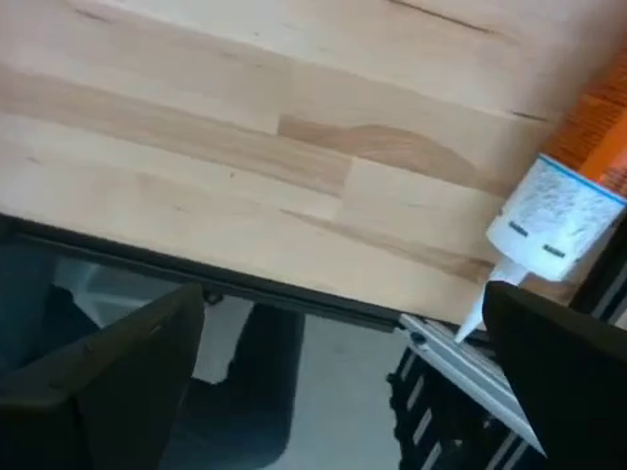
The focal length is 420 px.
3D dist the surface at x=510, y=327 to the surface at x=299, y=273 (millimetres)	206
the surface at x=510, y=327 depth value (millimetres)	96
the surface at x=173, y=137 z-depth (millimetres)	252
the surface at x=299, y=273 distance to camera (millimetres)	295
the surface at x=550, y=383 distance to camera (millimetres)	83
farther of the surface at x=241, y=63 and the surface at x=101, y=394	surface at x=241, y=63
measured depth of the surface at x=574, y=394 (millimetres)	77
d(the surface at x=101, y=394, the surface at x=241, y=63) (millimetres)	207
